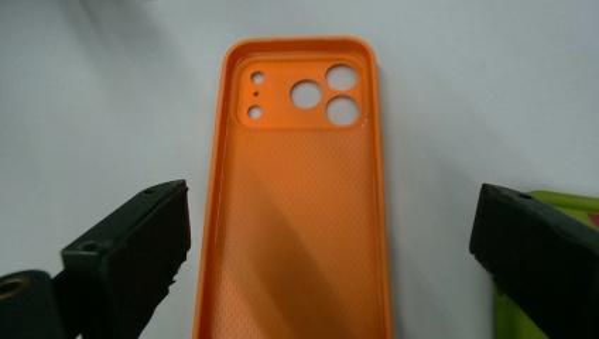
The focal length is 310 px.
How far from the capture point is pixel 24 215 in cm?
14.9

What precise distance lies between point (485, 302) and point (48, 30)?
0.898ft

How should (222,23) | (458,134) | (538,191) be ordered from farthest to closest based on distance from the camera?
(222,23), (458,134), (538,191)

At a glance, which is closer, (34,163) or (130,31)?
(34,163)

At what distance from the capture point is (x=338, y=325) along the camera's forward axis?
4.73 inches

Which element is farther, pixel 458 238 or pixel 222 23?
pixel 222 23

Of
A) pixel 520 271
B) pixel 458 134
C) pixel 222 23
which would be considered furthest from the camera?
pixel 222 23

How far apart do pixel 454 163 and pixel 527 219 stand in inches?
2.85

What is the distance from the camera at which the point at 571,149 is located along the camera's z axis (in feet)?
0.448

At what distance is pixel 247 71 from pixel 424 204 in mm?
110

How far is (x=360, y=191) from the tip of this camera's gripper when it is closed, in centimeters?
3.1

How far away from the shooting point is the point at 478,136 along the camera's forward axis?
14.2cm

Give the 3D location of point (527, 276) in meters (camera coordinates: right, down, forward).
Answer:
(0.054, 0.025, 0.071)

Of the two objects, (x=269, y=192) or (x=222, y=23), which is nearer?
(x=269, y=192)

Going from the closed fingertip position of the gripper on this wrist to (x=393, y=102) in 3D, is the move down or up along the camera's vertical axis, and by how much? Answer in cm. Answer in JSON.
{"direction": "up", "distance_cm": 4.2}

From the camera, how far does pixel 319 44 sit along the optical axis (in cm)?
15.7

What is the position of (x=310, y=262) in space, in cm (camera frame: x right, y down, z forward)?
(0.5, 3.9, 12.9)

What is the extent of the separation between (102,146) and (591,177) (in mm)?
230

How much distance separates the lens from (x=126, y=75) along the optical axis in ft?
0.559

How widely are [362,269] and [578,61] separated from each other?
148mm

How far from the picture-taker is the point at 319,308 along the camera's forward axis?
123 mm

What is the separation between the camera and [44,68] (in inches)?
6.98

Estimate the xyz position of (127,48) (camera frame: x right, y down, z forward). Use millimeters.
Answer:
(-99, -71, 177)

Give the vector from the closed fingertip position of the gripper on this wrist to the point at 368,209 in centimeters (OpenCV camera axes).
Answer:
(2.1, 0.9, 2.2)

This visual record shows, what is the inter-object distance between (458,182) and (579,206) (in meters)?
0.043

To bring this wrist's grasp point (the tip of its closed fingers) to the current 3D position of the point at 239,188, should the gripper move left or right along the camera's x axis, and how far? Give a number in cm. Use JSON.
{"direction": "left", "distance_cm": 3.6}

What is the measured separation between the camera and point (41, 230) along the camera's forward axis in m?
0.145
